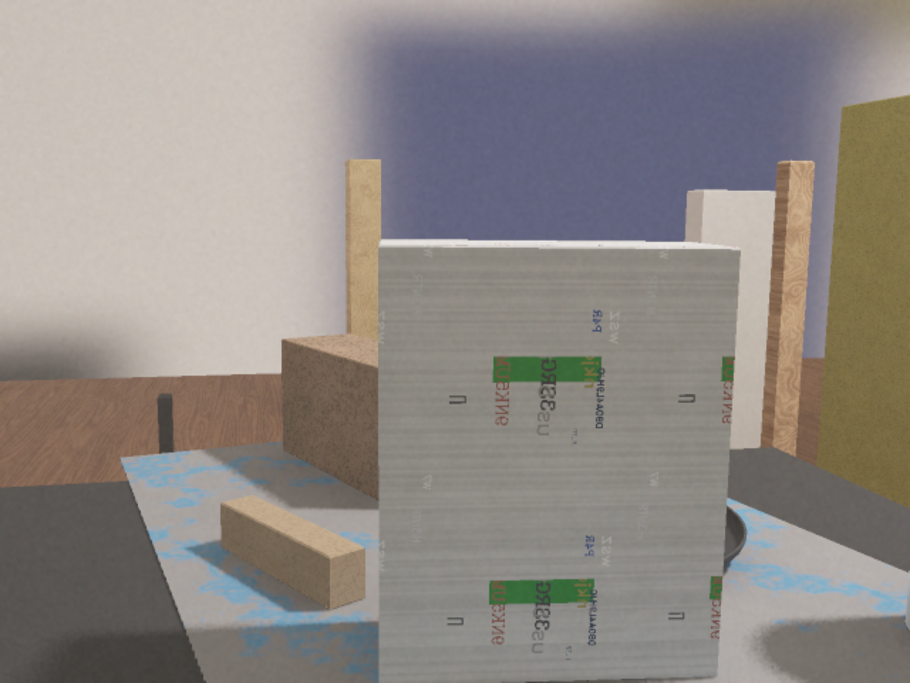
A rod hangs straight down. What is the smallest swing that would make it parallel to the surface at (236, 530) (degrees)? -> 0
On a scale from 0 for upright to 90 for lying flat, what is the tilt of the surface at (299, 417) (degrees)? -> 0
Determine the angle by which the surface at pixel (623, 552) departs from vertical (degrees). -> 0
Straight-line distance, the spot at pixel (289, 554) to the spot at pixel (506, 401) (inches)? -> 6.7
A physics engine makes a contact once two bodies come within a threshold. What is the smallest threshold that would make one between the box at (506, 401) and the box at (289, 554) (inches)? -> 0.9
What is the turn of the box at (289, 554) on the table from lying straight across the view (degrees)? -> 48
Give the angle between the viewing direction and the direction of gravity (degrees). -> 82
